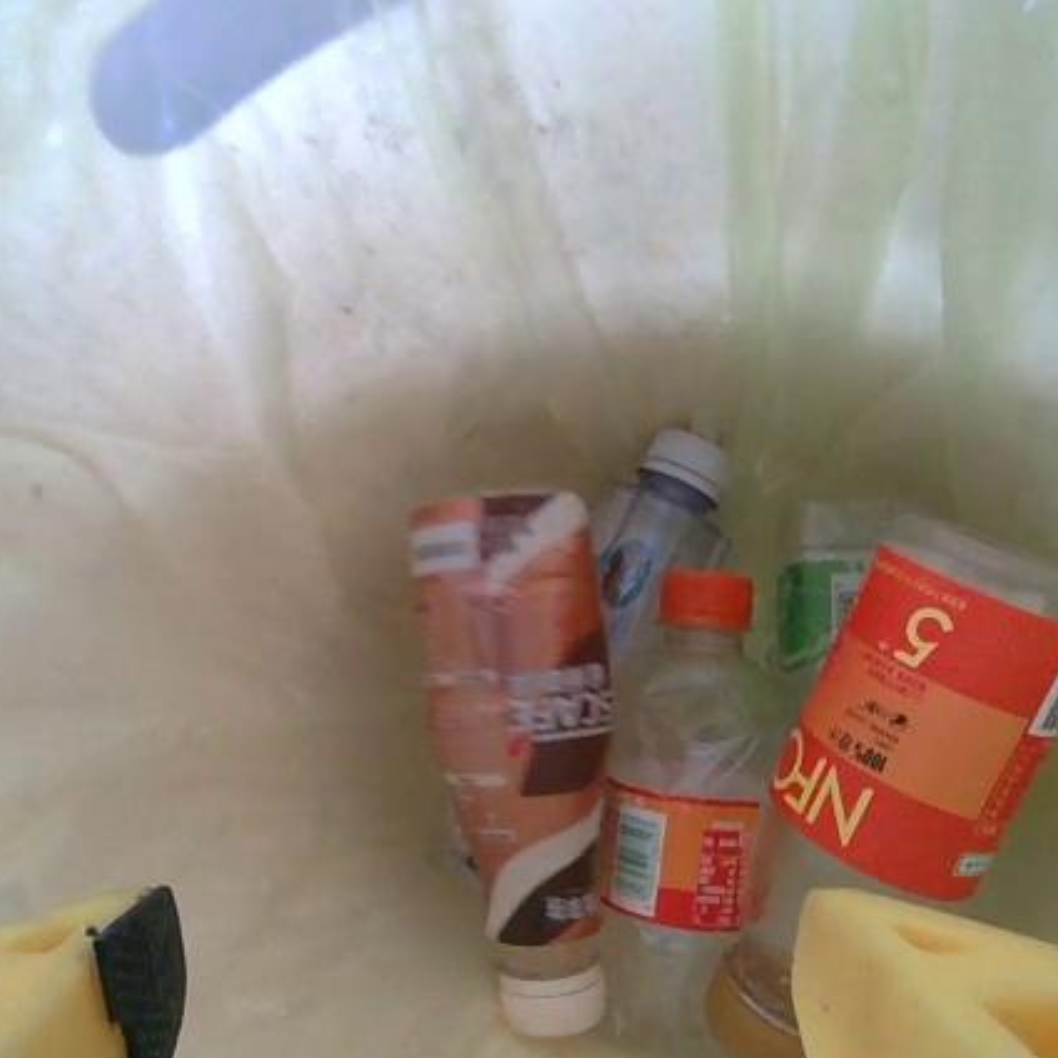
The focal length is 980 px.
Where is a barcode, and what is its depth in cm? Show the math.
Position in the image: (638, 850)
Edge pixels: (631, 912), (643, 809)
Span in the image = √((643 − 631)² + (912 − 809)²) = 104 px
Real span ≈ 3.2 cm
Distance = focal length × real span / span in the image = 980 × 3.2 / 104 = 30.2 cm
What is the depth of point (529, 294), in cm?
27.3
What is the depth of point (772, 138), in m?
0.21
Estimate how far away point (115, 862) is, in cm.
21.8
